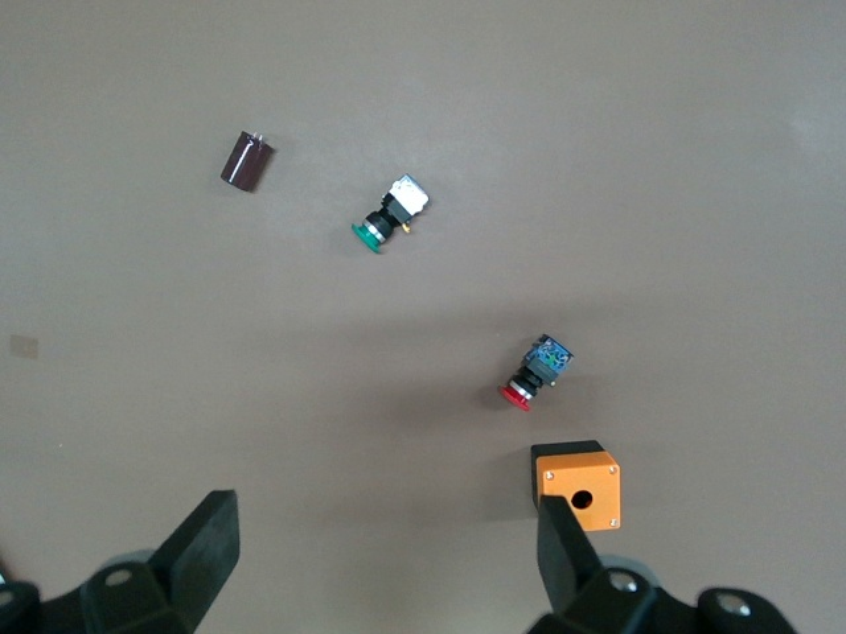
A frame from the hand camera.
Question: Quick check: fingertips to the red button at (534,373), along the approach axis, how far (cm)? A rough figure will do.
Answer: 36

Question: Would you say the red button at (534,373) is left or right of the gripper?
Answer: right

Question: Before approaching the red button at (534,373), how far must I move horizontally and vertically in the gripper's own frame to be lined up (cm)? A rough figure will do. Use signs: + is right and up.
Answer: [13, -4]

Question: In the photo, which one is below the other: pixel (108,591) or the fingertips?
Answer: pixel (108,591)

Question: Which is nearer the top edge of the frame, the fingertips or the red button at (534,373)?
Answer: the red button at (534,373)

